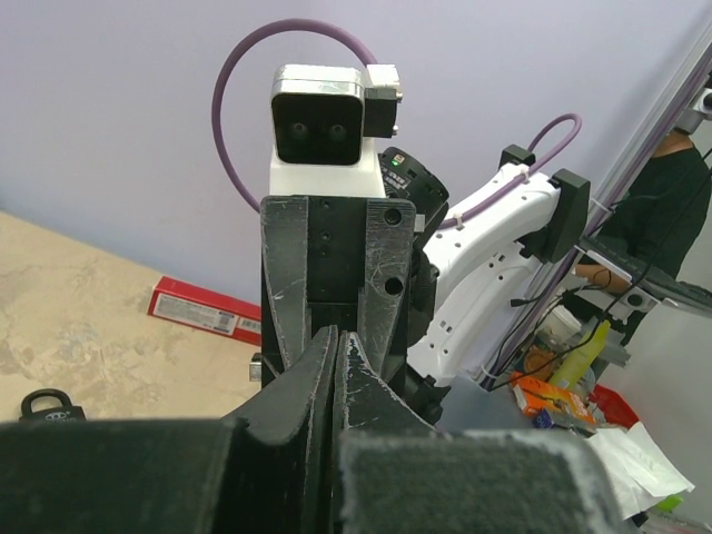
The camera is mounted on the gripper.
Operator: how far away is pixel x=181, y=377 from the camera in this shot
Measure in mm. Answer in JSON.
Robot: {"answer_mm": 571}
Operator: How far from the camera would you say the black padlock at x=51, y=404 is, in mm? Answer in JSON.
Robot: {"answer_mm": 454}
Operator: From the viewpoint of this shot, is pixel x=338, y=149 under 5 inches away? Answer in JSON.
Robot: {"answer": false}
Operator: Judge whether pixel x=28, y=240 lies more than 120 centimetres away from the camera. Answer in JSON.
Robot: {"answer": false}
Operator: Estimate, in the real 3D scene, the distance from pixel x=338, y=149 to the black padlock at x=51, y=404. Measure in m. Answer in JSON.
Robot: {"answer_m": 0.447}
